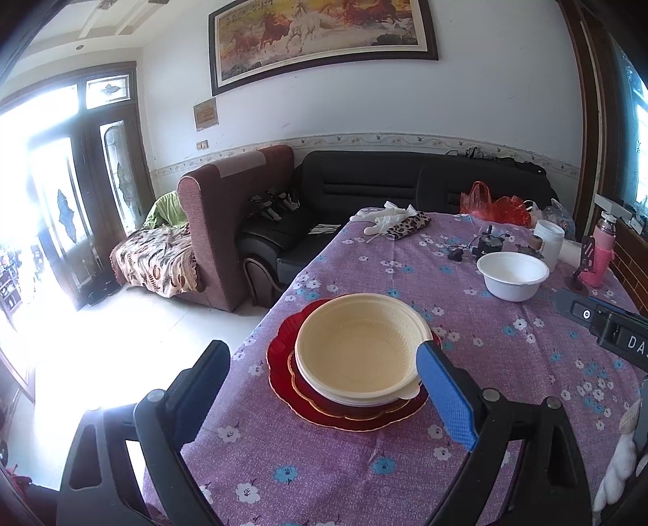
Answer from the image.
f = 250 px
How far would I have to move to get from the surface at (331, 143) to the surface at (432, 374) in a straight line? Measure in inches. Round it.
approx. 76 inches

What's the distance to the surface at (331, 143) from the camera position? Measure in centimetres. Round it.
approx. 173 centimetres

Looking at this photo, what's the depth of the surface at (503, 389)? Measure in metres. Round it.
approx. 0.23 metres

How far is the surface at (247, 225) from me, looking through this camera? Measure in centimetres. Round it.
approx. 139 centimetres

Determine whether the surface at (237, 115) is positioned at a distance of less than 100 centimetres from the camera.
no

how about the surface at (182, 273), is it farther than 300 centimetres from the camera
no

